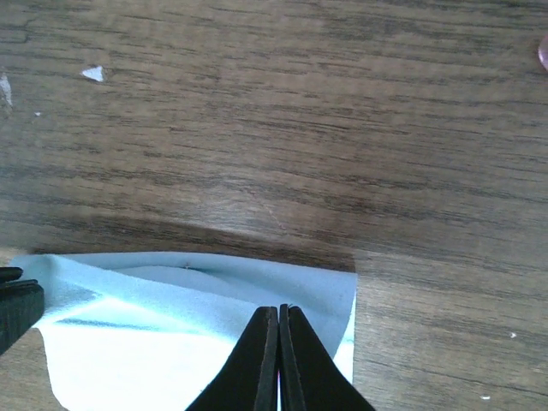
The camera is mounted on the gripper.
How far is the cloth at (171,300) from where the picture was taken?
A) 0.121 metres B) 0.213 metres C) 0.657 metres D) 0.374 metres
A)

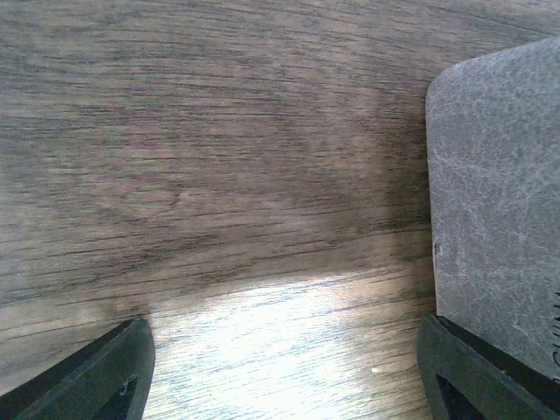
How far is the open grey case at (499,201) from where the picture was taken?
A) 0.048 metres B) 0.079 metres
B)

